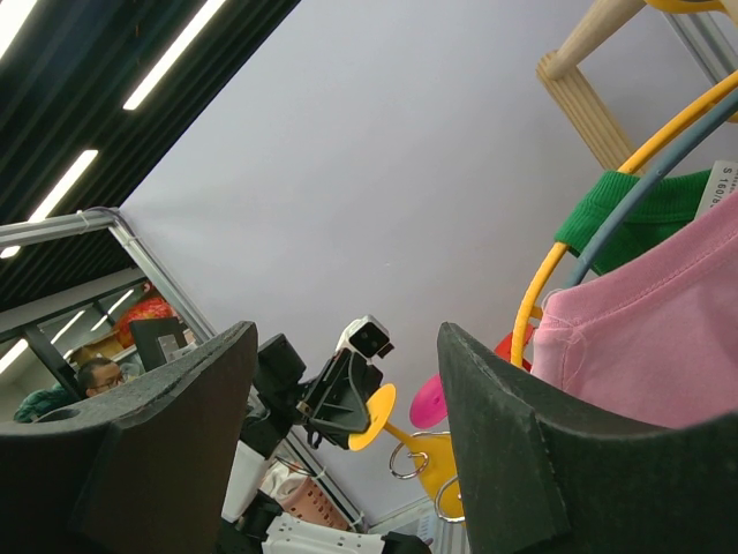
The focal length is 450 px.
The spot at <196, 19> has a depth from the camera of 2488 mm.
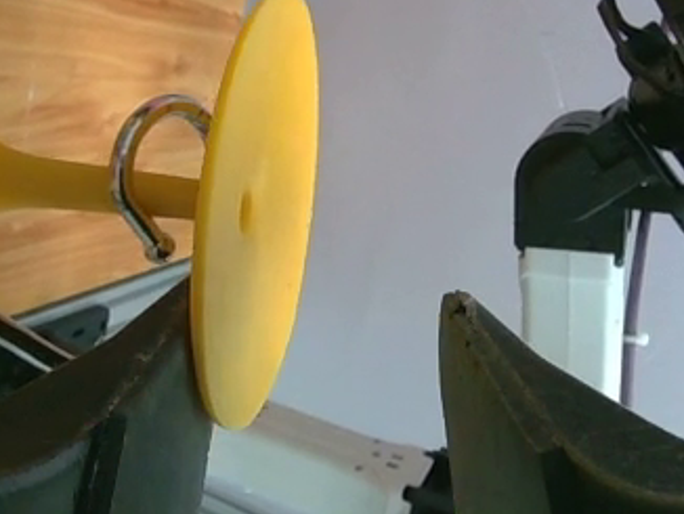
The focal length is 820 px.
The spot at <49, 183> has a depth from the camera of 144 mm.
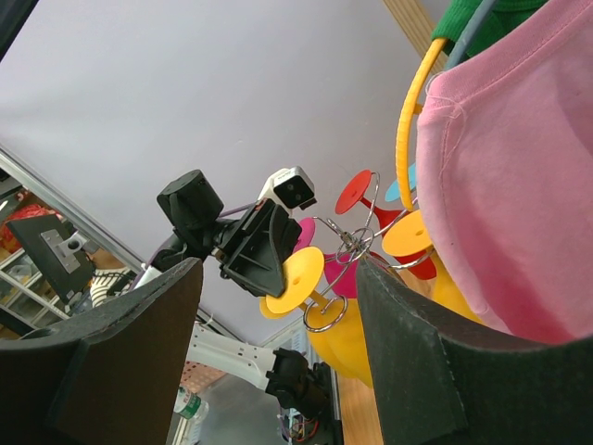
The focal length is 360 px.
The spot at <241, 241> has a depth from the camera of 422 mm.
